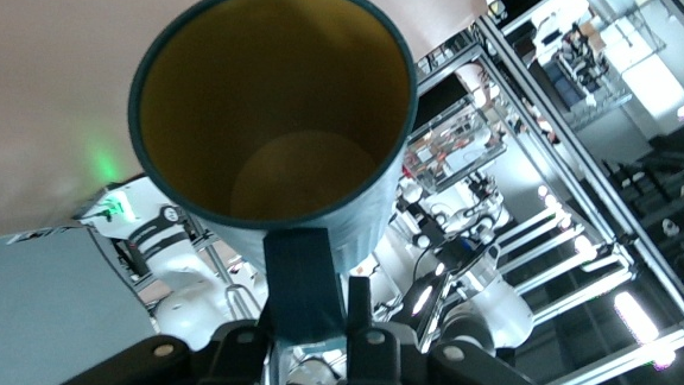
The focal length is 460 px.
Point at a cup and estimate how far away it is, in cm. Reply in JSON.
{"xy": [277, 103], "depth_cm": 19.8}
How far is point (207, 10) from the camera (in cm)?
14.6
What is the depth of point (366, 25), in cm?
14.6
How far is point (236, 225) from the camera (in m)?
0.116
